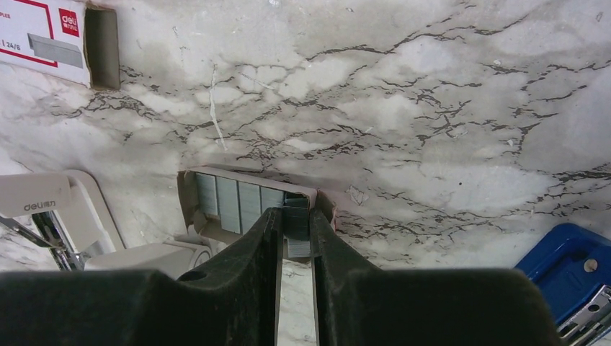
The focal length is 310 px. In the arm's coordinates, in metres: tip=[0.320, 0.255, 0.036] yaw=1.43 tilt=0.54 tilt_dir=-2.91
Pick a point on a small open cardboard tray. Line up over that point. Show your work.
Small open cardboard tray: at (189, 196)
Where the gripper would land: (296, 214)
Offset right in the picture: about -0.064 m
Offset up in the picture: about -0.001 m
Picture right, in the arm's axes = (cos(yaw), sin(yaw)) = (cos(1.43), sin(1.43)) = (0.140, 0.990)
Picture up, in the arm's axes = (-sin(yaw), cos(yaw)) = (-0.990, 0.140)
Move = offset right * picture right + offset up * picture up = -0.064 * (0.140, 0.990) + (-0.001) * (-0.990, 0.140) = (-0.008, -0.064) m
Goal = tip + move = (0.320, 0.255) + (-0.008, -0.064) = (0.312, 0.191) m
Length of the move = sqrt((-0.008)^2 + (-0.064)^2) = 0.064 m
Lined up already (within 0.02 m)? 0.064 >= 0.02, so no
